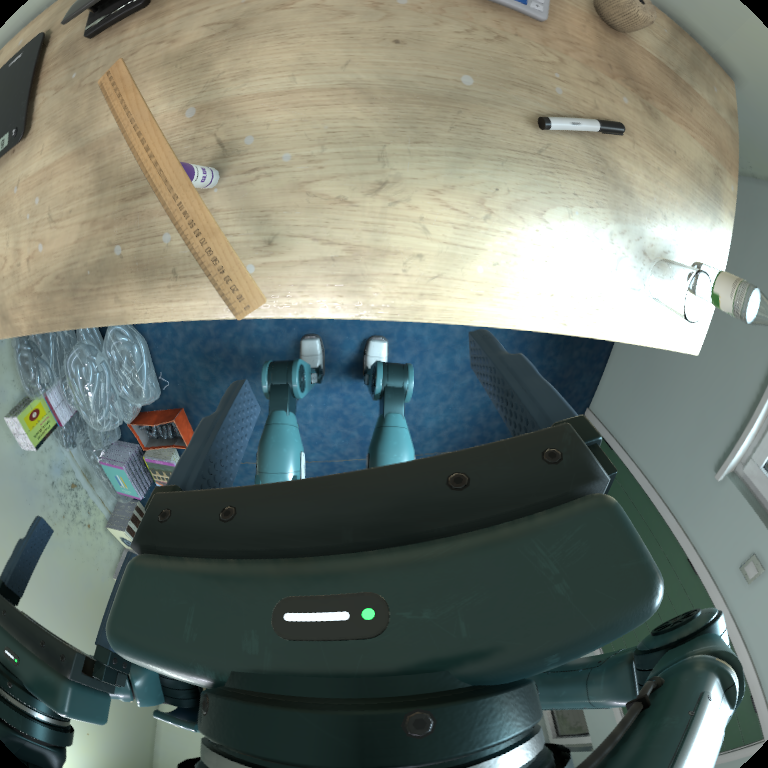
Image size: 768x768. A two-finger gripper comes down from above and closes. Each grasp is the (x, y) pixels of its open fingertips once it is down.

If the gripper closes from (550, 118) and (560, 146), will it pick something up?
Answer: No

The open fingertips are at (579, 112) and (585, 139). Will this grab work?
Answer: Yes

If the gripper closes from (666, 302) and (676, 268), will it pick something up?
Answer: No

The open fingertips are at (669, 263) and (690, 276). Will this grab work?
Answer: Yes

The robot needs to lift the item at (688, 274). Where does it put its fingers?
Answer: [[667, 314], [684, 258]]

